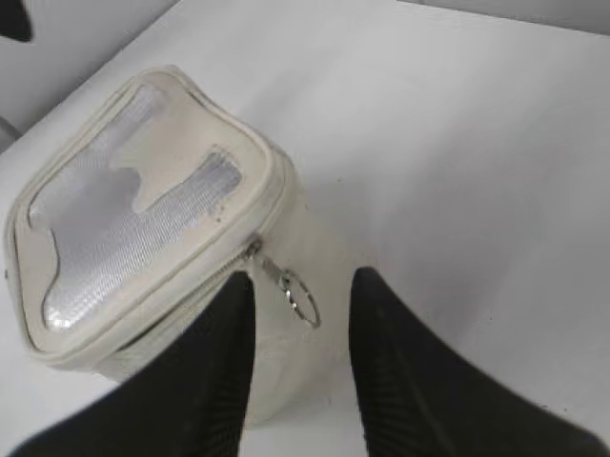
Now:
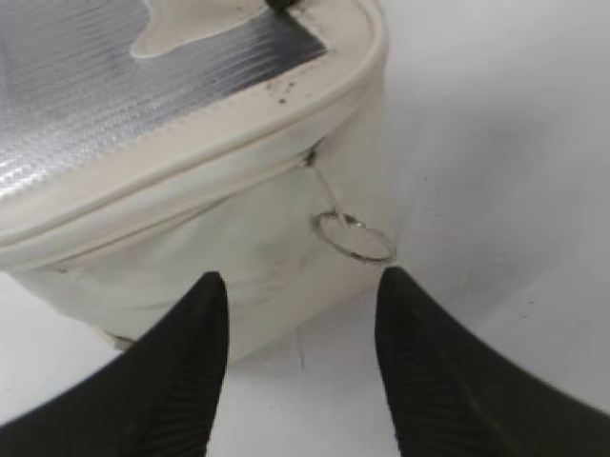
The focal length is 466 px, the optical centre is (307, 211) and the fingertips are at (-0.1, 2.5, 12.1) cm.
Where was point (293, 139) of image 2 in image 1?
[228, 242]
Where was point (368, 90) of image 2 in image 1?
[281, 196]
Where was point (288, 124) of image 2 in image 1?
[222, 233]
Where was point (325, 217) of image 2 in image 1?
[287, 284]
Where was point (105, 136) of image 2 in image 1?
[133, 262]
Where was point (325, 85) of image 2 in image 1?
[241, 203]
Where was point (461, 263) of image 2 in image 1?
[431, 292]
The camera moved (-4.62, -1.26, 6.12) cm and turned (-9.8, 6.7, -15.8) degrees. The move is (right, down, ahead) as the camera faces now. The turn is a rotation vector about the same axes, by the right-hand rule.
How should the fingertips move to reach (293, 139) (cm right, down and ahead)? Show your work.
Match in image 1: (228, 242)
Lens distortion: small
Without the rotation = (228, 242) rotated by (9.8, -6.7, 15.8) degrees = (176, 131)
Shift in x = 176 - 293 = -117 px
Pixels from centre = 176 - 307 = -131 px
Depth = (focal length * move right - pixels from centre * move ahead) / shift = (466 * (-4.62) - (-131) * 6.12) / (-117) = (-2152.92 - (-801.72)) / (-117) = -1351.2 / (-117) = 11.5 cm
Right of the camera = (x - centre x) * depth / focal length = (293 - 307) * 11.5 / 466 = -0.3 cm
Down from the camera = (y - centre y) * depth / focal length = (139 - 211) * 11.5 / 466 = -1.8 cm
From the fingertips = (right, down, depth) - fingertips = (-0.3, -1.8, 11.5) - (-0.1, 2.5, 12.1) = (-0.2, -4.3, -0.6) cm
Between the fingers? no
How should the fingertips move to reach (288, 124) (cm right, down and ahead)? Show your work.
Match in image 1: (222, 233)
Lens distortion: small
Without the rotation = (222, 233) rotated by (9.8, -6.7, 15.8) degrees = (172, 121)
Shift in x = 172 - 288 = -116 px
Pixels from centre = 172 - 307 = -135 px
Depth = (focal length * move right - pixels from centre * move ahead) / shift = (466 * (-4.62) - (-135) * 6.12) / (-116) = (-2152.92 - (-826.2)) / (-116) = -1326.72 / (-116) = 11.4 cm
Right of the camera = (x - centre x) * depth / focal length = (288 - 307) * 11.4 / 466 = -0.5 cm
Down from the camera = (y - centre y) * depth / focal length = (124 - 211) * 11.4 / 466 = -2.1 cm
From the fingertips = (right, down, depth) - fingertips = (-0.5, -2.1, 11.4) - (-0.1, 2.5, 12.1) = (-0.4, -4.6, -0.7) cm
Between the fingers? no
